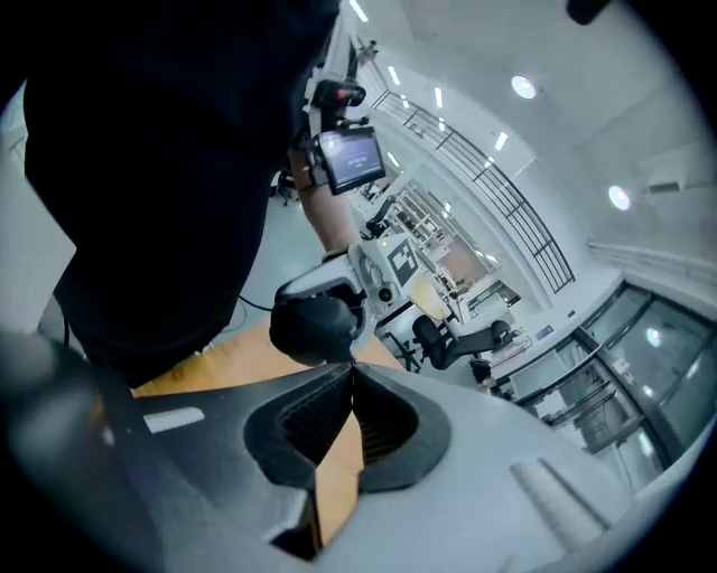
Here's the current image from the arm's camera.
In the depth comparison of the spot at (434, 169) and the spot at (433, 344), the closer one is the spot at (433, 344).
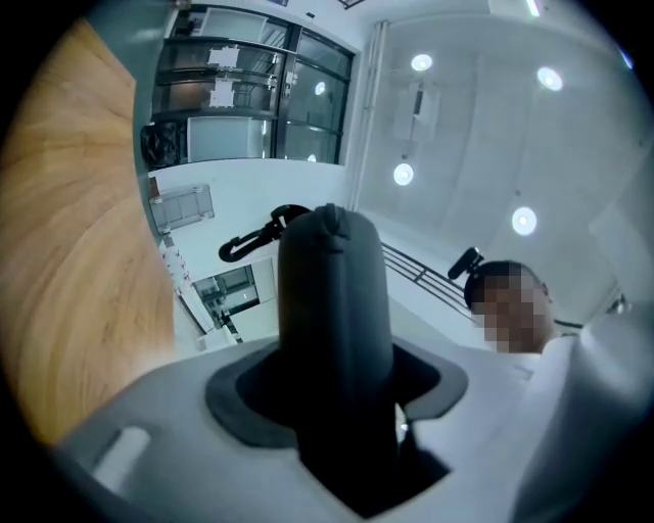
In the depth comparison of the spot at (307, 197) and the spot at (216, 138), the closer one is the spot at (216, 138).
